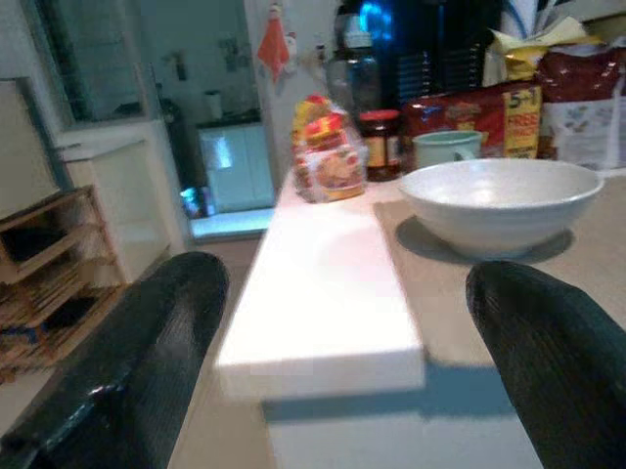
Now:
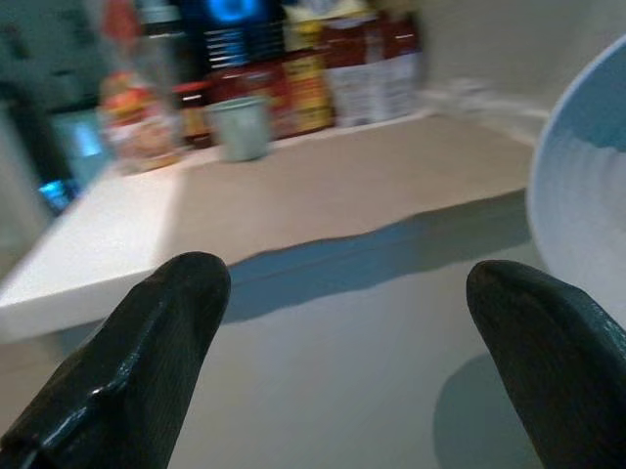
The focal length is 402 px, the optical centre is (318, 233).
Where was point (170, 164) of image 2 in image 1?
[356, 196]
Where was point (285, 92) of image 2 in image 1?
[494, 127]
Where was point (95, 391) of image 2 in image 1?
on the gripper
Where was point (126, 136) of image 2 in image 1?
[320, 163]
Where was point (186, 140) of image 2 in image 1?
[367, 171]
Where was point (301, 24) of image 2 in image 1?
[515, 51]
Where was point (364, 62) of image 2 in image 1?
[609, 96]
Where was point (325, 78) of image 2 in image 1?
[542, 114]
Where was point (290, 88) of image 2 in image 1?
[507, 123]
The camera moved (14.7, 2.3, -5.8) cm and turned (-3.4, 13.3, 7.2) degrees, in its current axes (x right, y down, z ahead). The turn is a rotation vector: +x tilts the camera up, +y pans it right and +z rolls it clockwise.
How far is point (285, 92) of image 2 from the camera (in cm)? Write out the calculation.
Same point in image 1: (494, 127)
Lens distortion: small
Corrected for the turn = (494, 127) rotated by (3.4, -13.3, -7.2) degrees = (379, 94)
Shift in x = 379 - 285 = 94 px
Pixels from centre = 379 - 318 = 61 px
Depth = (focal length * move right - pixels from centre * move ahead) / shift = (402 * 14.7 - 61 * (-5.8)) / 94 = (5909.4 - (-353.8)) / 94 = 6263.2 / 94 = 66.6 cm
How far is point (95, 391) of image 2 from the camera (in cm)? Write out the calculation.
Same point in image 1: it moves with the camera, so can't triangulate
Depth ≈ 5.6 cm
